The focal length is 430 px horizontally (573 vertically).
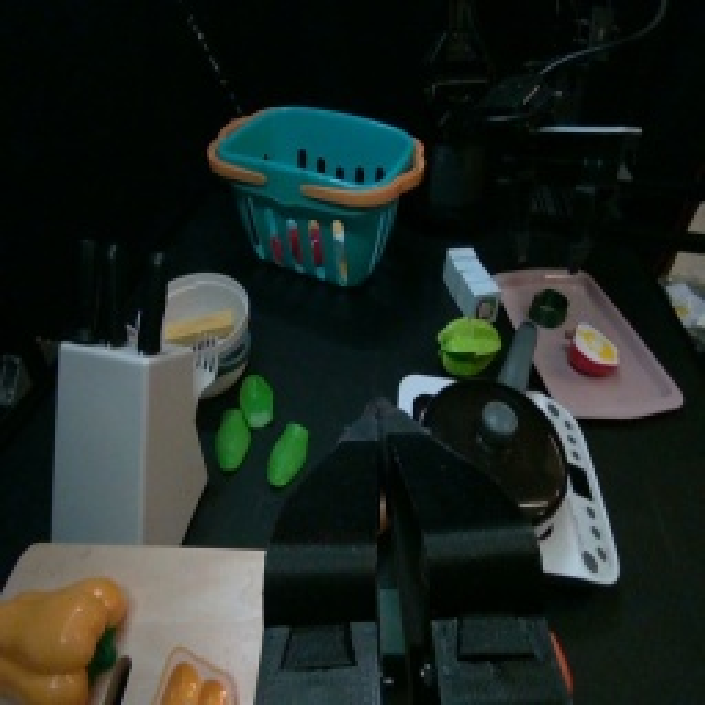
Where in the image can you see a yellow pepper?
[56, 634]

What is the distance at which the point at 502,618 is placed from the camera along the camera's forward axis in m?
0.070

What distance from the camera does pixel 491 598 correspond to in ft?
0.230

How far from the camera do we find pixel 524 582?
7.0 cm

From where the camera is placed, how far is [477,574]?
0.231 feet

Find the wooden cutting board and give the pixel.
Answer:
[169,607]

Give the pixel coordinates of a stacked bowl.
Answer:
[207, 326]

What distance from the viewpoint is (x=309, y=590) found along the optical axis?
7.1cm

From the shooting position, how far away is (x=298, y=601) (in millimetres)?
71

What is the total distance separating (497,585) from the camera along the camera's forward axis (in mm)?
70
